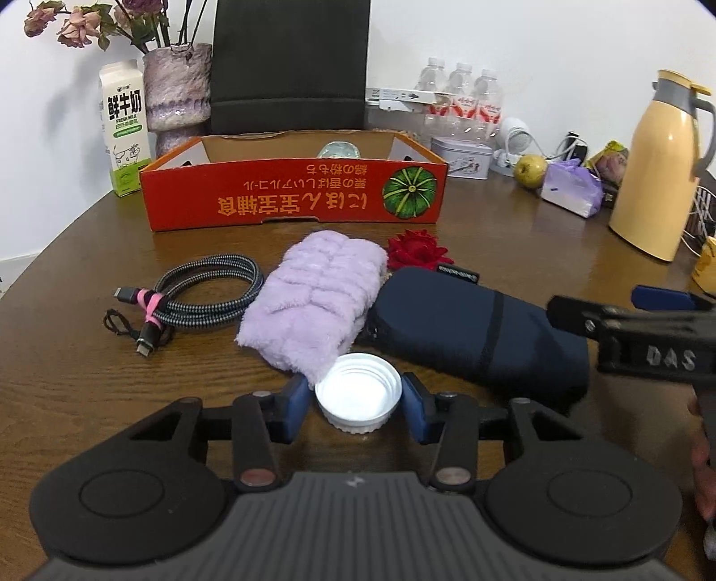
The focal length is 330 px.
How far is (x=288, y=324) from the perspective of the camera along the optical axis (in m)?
0.158

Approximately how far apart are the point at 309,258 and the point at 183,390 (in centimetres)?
10.5

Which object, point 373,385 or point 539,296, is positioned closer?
point 373,385

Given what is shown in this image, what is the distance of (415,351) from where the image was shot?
177 mm

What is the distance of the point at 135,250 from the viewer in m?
0.287

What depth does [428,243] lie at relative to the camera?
0.246 meters

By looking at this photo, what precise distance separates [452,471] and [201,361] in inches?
6.43

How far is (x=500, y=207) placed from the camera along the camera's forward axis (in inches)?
17.37

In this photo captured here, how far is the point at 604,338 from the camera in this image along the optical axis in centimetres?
11.2

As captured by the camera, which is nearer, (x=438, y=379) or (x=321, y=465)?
(x=321, y=465)

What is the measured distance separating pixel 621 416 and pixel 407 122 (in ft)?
1.750

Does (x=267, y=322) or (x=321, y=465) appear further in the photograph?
(x=267, y=322)

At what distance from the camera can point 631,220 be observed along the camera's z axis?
0.382 metres

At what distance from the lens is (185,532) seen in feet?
0.129

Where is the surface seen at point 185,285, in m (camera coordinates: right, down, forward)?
(-0.131, -0.010, 0.232)

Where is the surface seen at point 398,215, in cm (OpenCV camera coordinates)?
(4.5, -8.8, 34.7)

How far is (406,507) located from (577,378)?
5.84 inches
